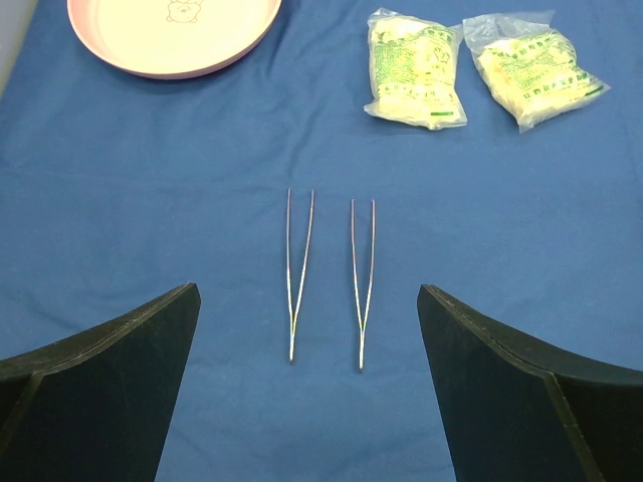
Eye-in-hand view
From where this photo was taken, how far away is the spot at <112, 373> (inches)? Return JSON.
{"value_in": 3.5}
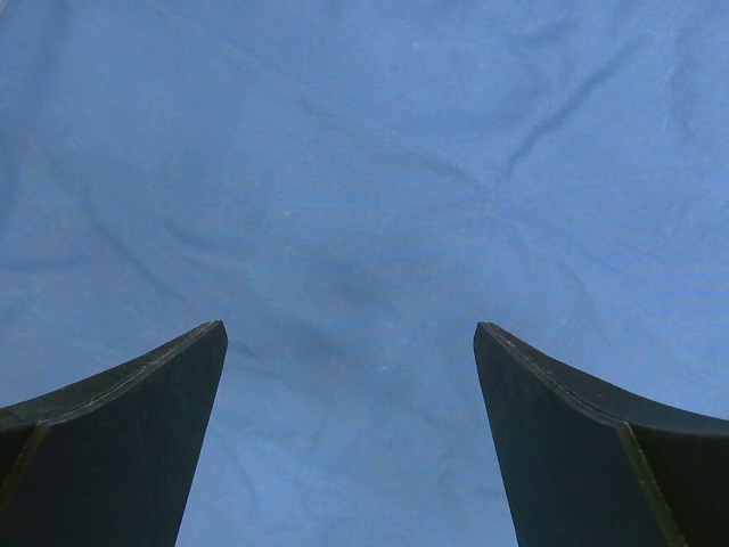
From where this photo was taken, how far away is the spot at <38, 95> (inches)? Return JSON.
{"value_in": 9.6}
